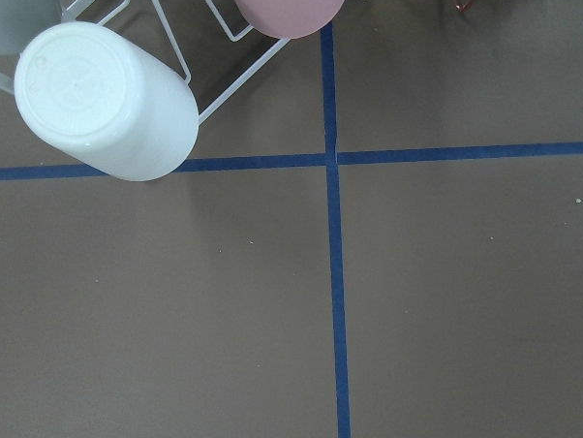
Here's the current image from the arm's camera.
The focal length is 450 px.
I want to know how far the point at (96, 424) is from the camera. Use meters. A rough figure will do.
Answer:
0.36 metres
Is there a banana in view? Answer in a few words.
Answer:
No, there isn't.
Which is closer: the white cup seen at (105, 99), the point at (470, 302)?
Answer:
The white cup seen at (105, 99)
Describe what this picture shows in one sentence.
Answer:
A white cup and part of a pink object rest on a white wire rack, above a grey-brown surface marked with crossing blue lines.
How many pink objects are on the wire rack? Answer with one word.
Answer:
One
